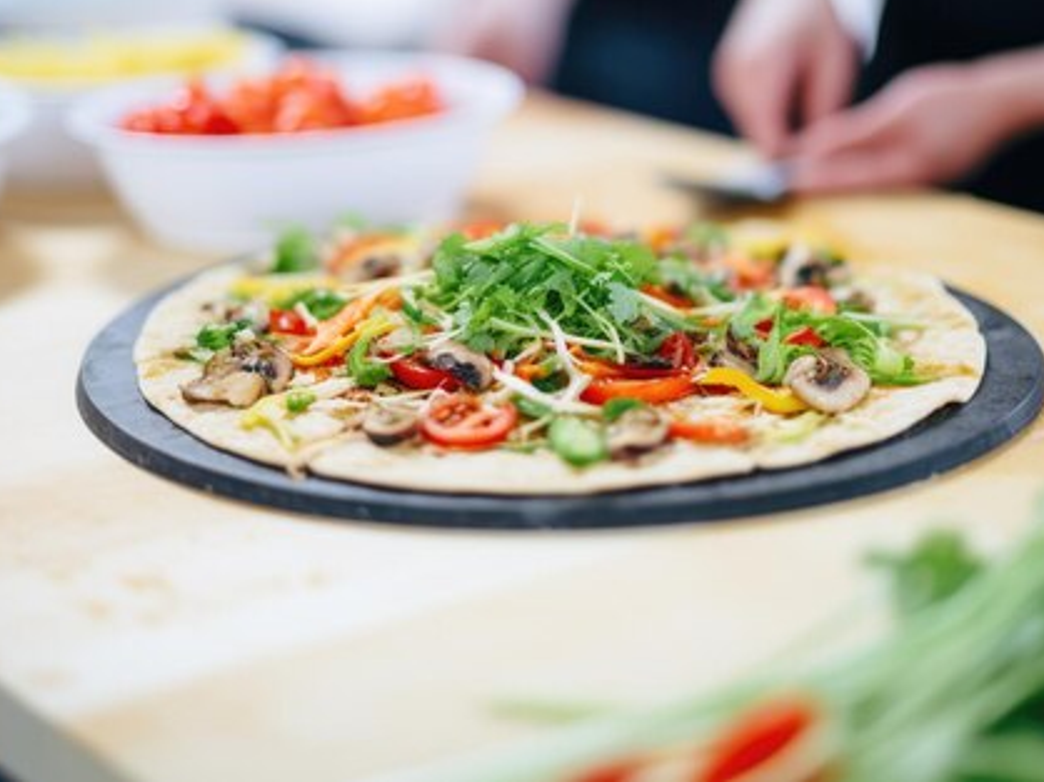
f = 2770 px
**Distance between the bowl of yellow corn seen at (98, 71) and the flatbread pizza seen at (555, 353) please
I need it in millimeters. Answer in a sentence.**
The flatbread pizza seen at (555, 353) lies at a distance from the bowl of yellow corn seen at (98, 71) of about 447mm.

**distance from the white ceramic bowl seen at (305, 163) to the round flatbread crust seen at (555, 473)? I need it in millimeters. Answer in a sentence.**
The distance from the white ceramic bowl seen at (305, 163) to the round flatbread crust seen at (555, 473) is 329mm.

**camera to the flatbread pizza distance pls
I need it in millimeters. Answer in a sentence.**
Seen from the camera, the flatbread pizza lies at a depth of 1040mm.

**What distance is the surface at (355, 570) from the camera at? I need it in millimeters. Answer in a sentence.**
The surface at (355, 570) has a depth from the camera of 931mm.

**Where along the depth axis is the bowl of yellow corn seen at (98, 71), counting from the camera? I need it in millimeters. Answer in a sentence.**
Seen from the camera, the bowl of yellow corn seen at (98, 71) lies at a depth of 1399mm.

